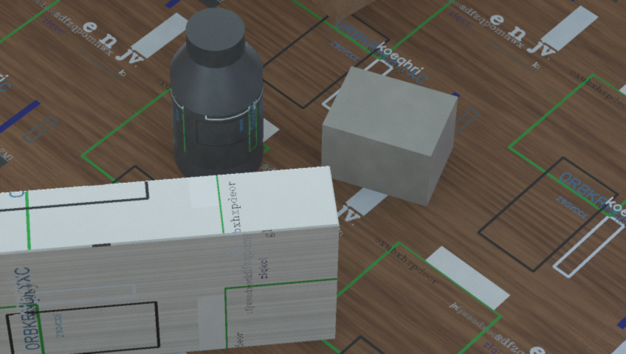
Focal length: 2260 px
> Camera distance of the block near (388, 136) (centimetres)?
Around 117.4cm.
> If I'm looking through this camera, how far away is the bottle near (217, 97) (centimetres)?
The camera is 115.1cm from the bottle near (217, 97).
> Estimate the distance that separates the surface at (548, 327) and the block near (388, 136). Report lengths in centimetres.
Around 12.9cm.
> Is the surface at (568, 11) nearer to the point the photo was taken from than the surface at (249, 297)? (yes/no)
No.
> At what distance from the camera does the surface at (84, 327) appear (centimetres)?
Close to 110.9cm.
